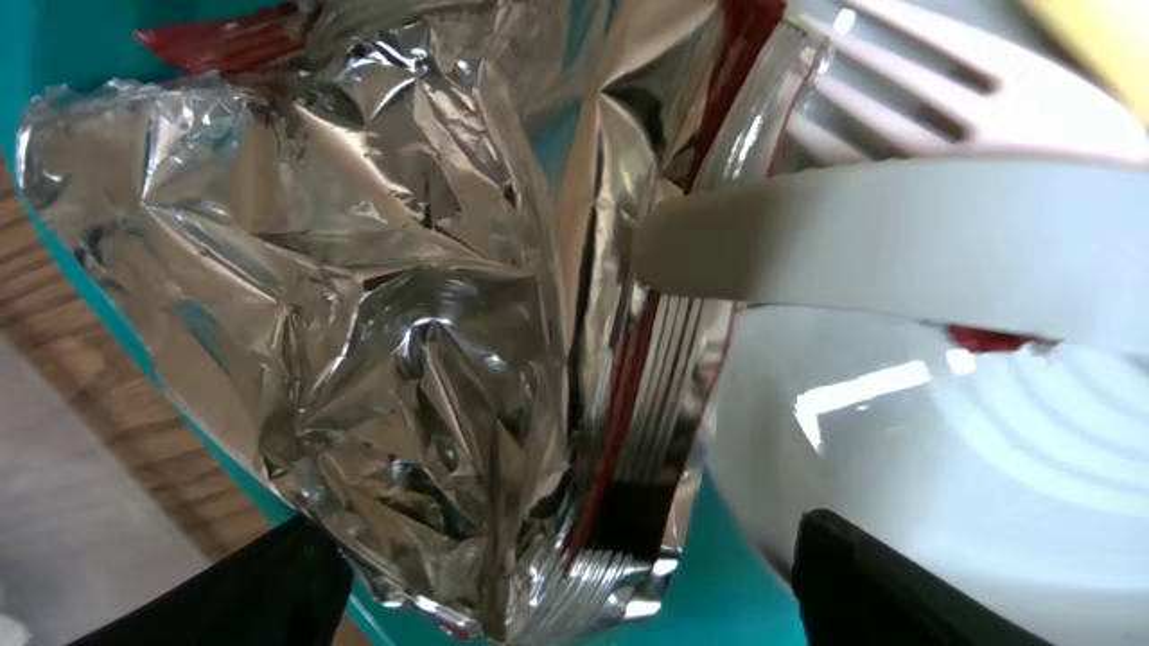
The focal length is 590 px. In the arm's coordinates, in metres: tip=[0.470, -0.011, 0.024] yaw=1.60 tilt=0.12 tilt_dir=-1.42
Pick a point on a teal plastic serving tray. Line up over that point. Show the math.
Teal plastic serving tray: at (69, 45)
Spot straight below the gripper: (570, 531)
Offset right in the image ≈ -0.085 m
Offset up in the image ≈ 0.071 m
Image right, in the arm's axes = (cos(yaw), sin(yaw)) = (cos(1.60), sin(1.60)) = (-0.029, 1.000)
Image up, in the arm's axes = (-sin(yaw), cos(yaw)) = (-1.000, -0.029)
Move = offset right × image right + offset up × image up = -0.085 × (-0.029, 1.000) + 0.071 × (-1.000, -0.029) = (-0.069, -0.087) m
Target = tip + move = (0.470, -0.011) + (-0.069, -0.087) = (0.401, -0.098) m
Distance to move = √((-0.069)² + (-0.087)²) = 0.111 m
Lined up already (within 0.02 m)? 0.111 ≥ 0.02, so no
